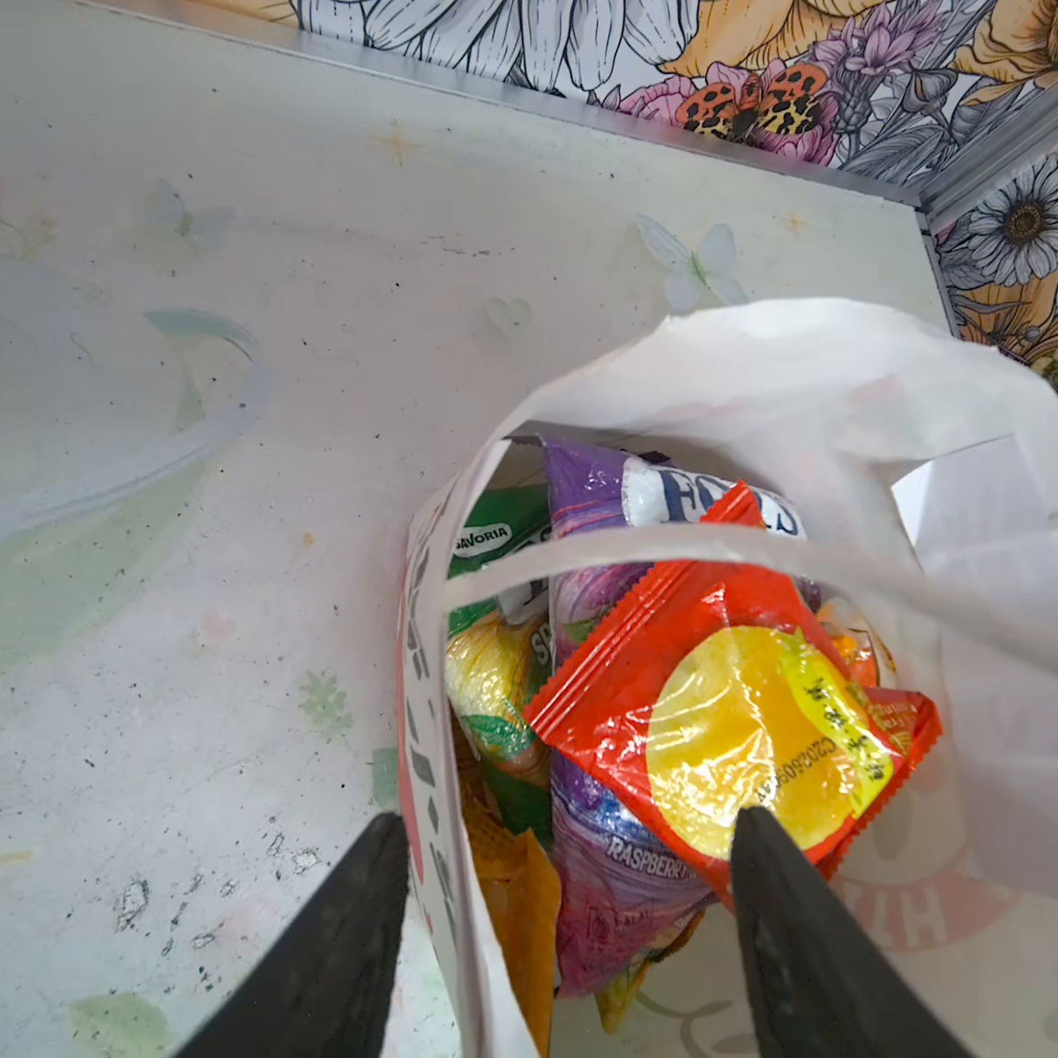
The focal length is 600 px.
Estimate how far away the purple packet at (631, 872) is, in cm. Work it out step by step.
Real size ~ 3.8 cm
Edge pixels: (560, 875), (693, 870)
Apparent size = sqrt((693 - 560)**2 + (875 - 870)**2) = 133 px
Depth = focal length * real size / apparent size = 600 * 3.8 / 133 = 17.1 cm
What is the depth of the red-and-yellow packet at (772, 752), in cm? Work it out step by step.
Real size ~ 8.8 cm
Edge pixels: (613, 611), (860, 830)
Apparent size = sqrt((860 - 613)**2 + (830 - 611)**2) = 330 px
Depth = focal length * real size / apparent size = 600 * 8.8 / 330 = 16.0 cm
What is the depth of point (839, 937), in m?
0.068
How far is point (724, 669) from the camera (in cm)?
16.1
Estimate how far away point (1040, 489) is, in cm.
18.2
